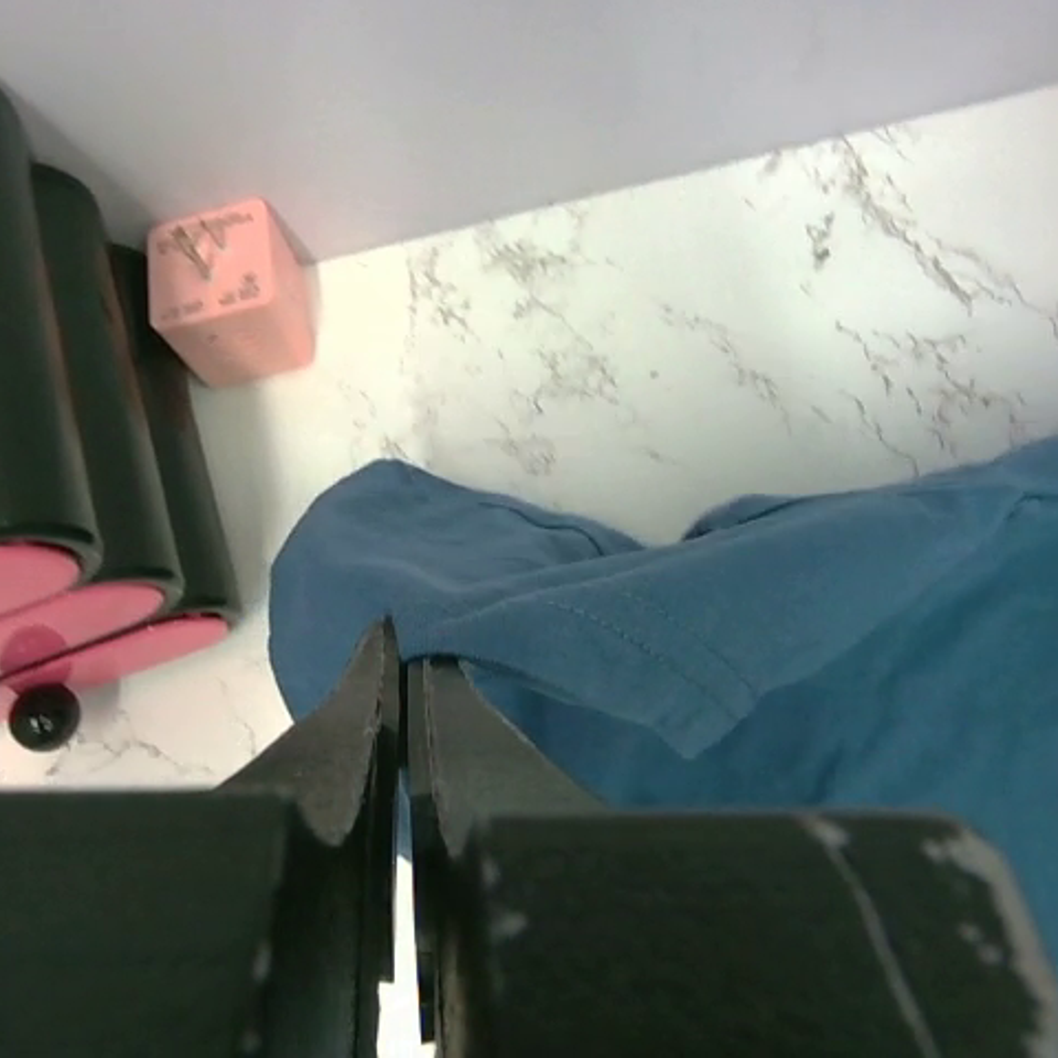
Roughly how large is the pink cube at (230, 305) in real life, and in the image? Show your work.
True span ≈ 8.2 cm
Edges: (206, 213), (250, 381)
Span in pixels = √((250 − 206)² + (381 − 213)²) = 174 px
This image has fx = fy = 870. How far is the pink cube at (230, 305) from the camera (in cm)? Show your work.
Distance = focal length × true span ÷ span in pixels = 870 × 8.2 ÷ 174 = 41.0 cm
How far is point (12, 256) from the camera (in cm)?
29.2
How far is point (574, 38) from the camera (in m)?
0.34
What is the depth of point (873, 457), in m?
0.37
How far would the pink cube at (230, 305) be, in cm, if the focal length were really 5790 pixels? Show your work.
Distance = focal length × true span ÷ span in pixels = 5790 × 8.2 ÷ 174 = 272.9 cm
